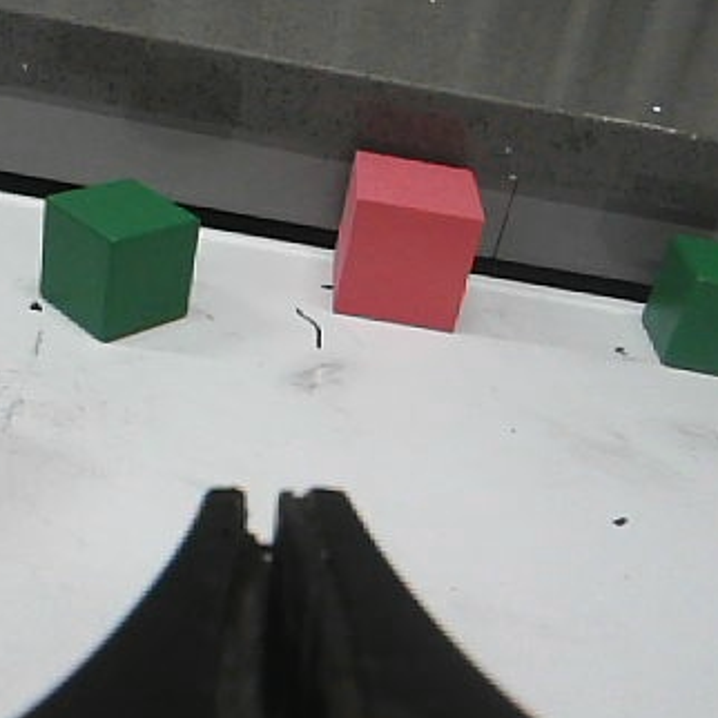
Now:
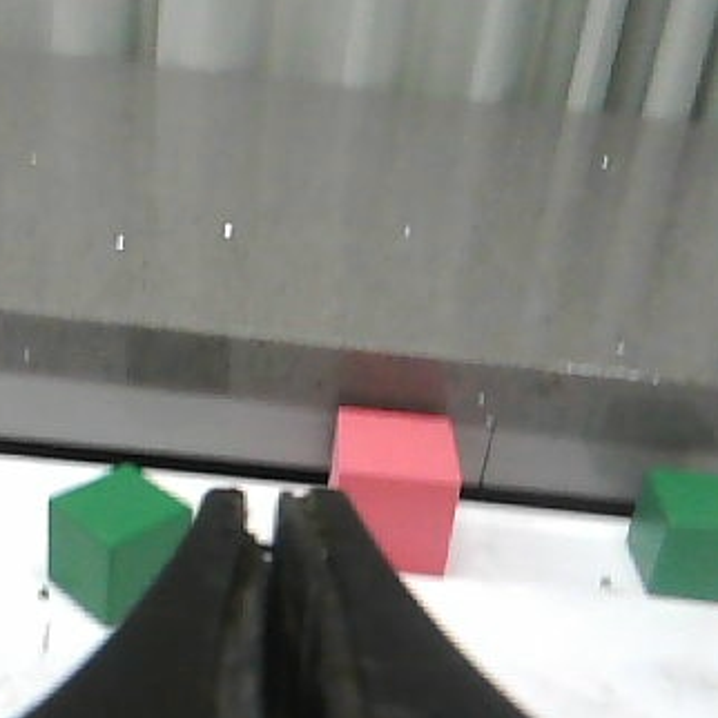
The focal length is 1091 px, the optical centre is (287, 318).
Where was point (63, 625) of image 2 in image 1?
[55, 335]
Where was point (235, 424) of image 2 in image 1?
[243, 165]
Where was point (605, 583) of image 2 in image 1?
[619, 351]
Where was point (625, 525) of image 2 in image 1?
[640, 306]
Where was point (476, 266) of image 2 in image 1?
[505, 35]
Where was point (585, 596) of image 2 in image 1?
[598, 360]
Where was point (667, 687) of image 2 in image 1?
[681, 438]
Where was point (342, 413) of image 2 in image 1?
[359, 156]
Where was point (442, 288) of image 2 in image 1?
[470, 48]
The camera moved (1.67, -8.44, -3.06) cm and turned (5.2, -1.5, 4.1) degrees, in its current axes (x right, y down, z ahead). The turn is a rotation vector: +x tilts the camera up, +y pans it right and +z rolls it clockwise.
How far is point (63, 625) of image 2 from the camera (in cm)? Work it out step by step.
In image 1: (55, 335)
Lens distortion: small
Corrected for the turn = (55, 335) rotated by (-5.2, 1.5, -4.1) degrees = (89, 450)
Disparity in y = 450 - 625 = -175 px
Pixels from centre = 450 - 318 = 132 px
Depth = (focal length × move down - pixels from centre × move ahead) / disparity = (1091 × (-8.44) - 132 × (-3.06)) / (-175) = (-9208.04 - (-403.92)) / (-175) = -8804.12 / (-175) = 50.3 cm
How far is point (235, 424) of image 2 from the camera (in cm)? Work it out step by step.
In image 1: (243, 165)
Lens distortion: small
Corrected for the turn = (243, 165) rotated by (-5.2, 1.5, -4.1) degrees = (265, 267)
Disparity in y = 267 - 424 = -157 px
Pixels from centre = 267 - 318 = -51 px
Depth = (focal length × move down - pixels from centre × move ahead) / disparity = (1091 × (-8.44) - (-51) × (-3.06)) / (-157) = (-9208.04 - 156.06) / (-157) = -9364.1 / (-157) = 59.6 cm
